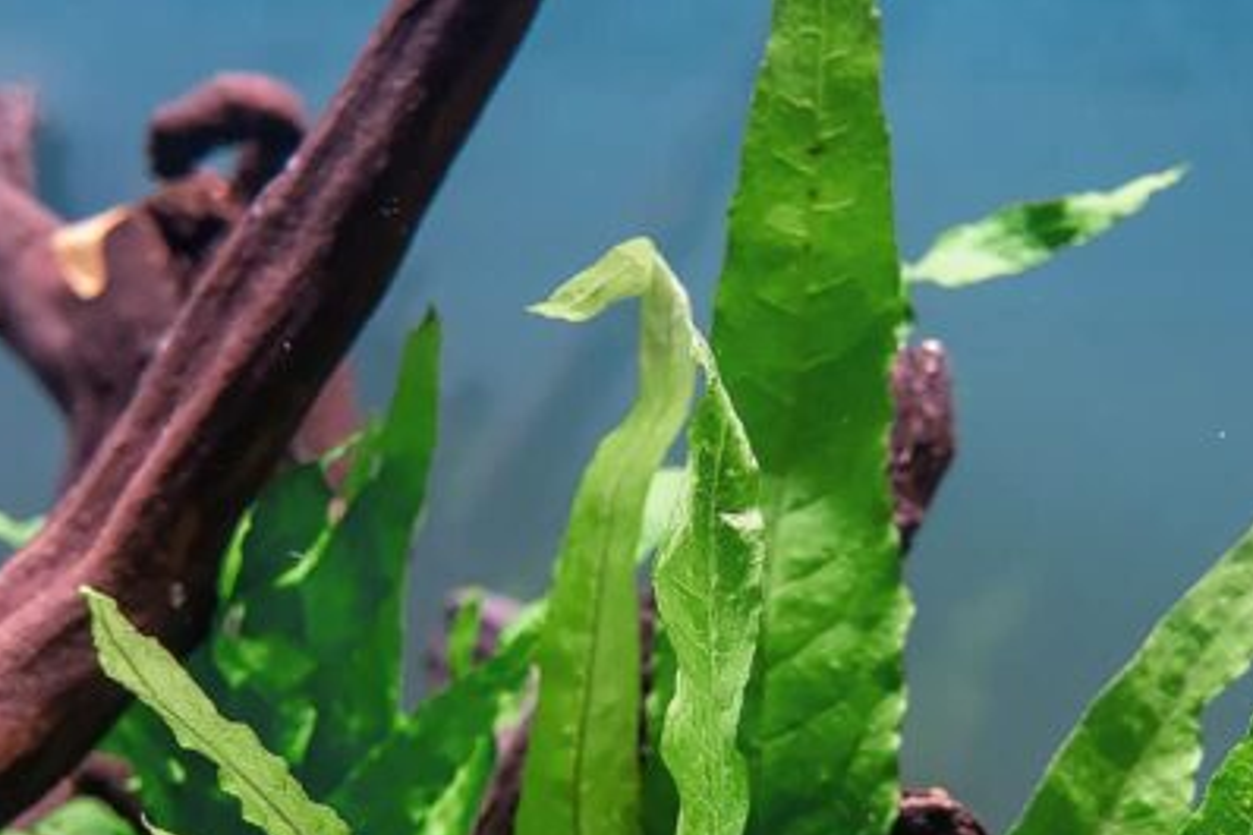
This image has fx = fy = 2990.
* **nearest pick (the dark green leaf at x=816, y=565, the curved branch at x=228, y=127):** The dark green leaf
